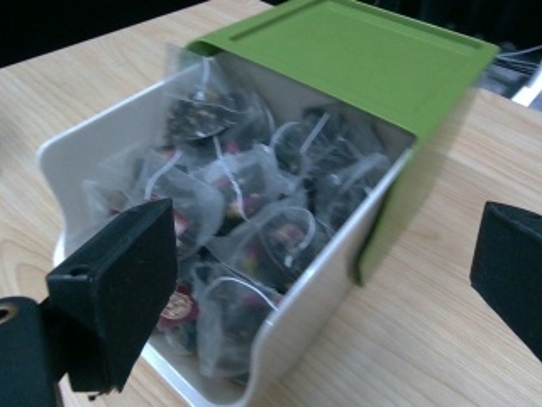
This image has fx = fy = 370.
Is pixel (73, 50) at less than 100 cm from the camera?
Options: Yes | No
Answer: Yes
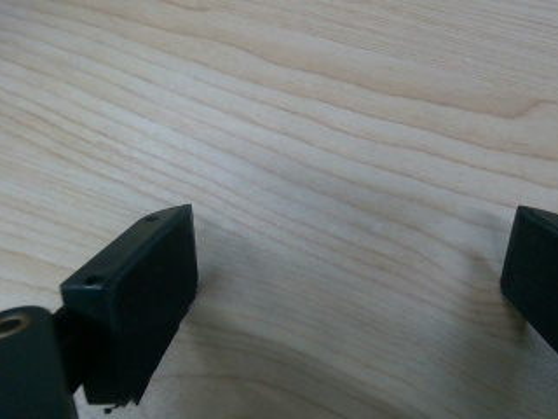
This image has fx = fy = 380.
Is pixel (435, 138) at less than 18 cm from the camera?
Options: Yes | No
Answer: Yes
